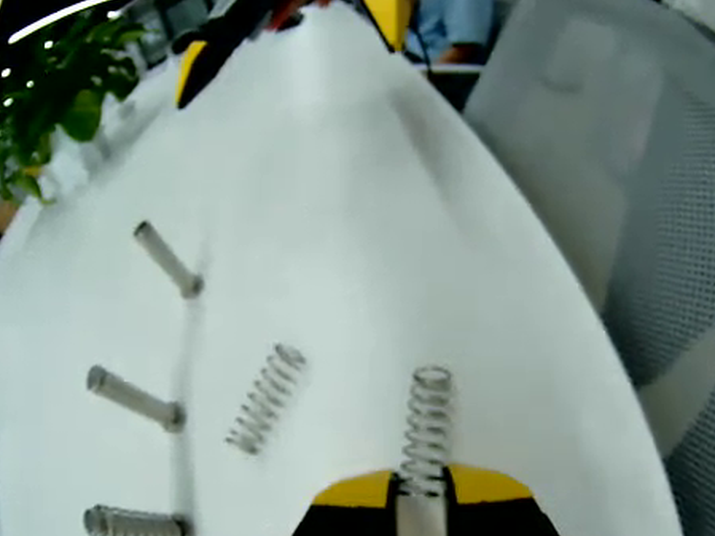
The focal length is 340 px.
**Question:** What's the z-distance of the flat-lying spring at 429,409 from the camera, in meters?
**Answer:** ~0.124 m

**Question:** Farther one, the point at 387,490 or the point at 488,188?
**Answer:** The point at 488,188

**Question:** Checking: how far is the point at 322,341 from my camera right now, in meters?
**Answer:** ~0.157 m

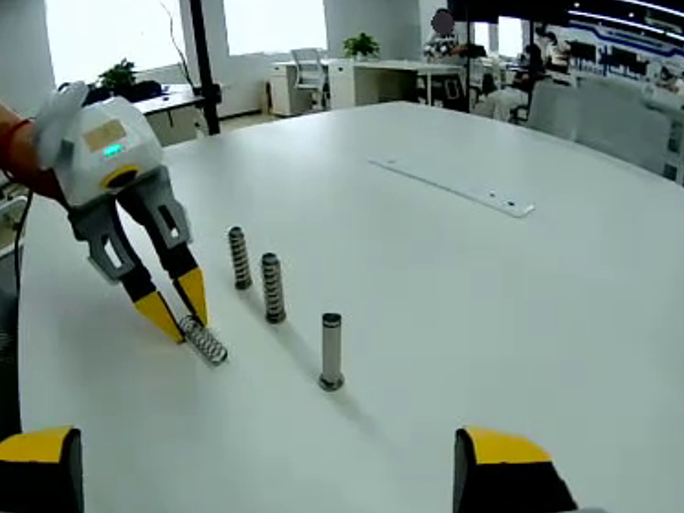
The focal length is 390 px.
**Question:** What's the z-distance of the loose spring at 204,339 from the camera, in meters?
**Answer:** ~0.276 m

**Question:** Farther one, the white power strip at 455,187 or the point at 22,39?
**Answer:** The point at 22,39

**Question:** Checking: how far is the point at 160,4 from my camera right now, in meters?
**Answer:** ~3.404 m

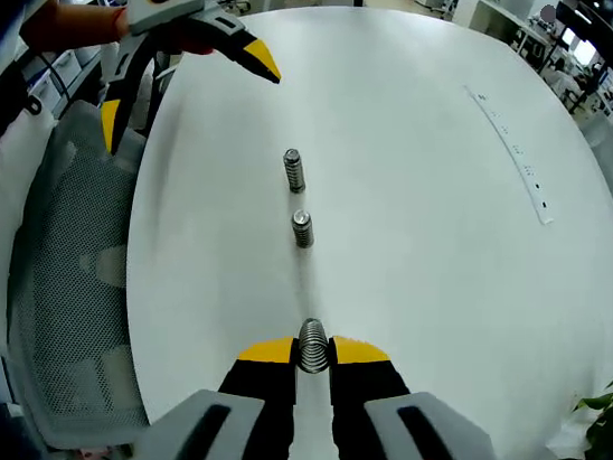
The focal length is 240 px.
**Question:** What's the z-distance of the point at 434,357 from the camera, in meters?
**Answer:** ~0.181 m

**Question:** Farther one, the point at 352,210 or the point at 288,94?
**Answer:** The point at 288,94

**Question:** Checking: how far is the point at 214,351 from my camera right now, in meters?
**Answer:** ~0.194 m

